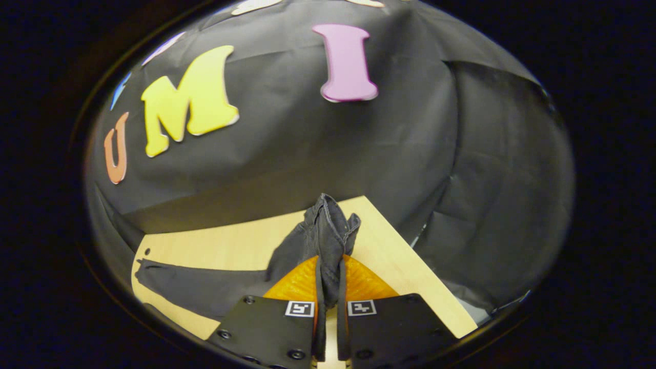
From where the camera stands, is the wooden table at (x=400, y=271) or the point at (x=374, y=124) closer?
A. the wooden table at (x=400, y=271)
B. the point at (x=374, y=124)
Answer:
A.
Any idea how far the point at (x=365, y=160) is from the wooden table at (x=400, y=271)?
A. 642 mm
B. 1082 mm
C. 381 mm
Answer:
C.
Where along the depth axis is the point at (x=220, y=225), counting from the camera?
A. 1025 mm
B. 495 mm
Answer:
B.
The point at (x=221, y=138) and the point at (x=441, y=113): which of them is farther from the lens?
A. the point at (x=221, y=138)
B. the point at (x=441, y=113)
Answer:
B.
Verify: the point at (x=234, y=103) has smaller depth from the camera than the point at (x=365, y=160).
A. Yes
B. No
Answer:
A.
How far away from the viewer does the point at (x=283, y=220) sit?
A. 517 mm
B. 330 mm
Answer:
A.
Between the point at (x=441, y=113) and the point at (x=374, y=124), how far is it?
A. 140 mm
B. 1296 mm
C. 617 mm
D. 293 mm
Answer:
D.
